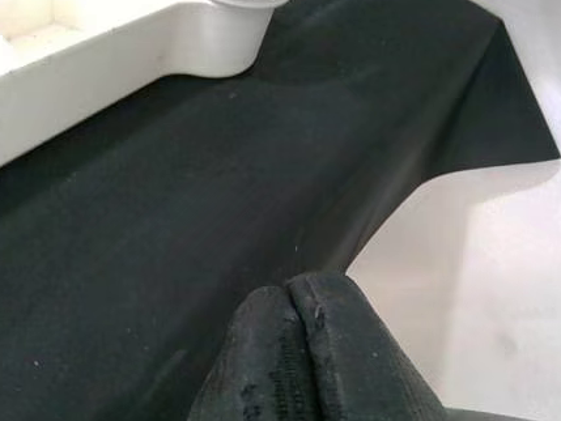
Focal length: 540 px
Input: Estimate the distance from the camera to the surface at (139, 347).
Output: 0.176 meters
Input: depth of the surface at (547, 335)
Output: 0.540 meters
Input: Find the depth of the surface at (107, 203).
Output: 0.208 meters
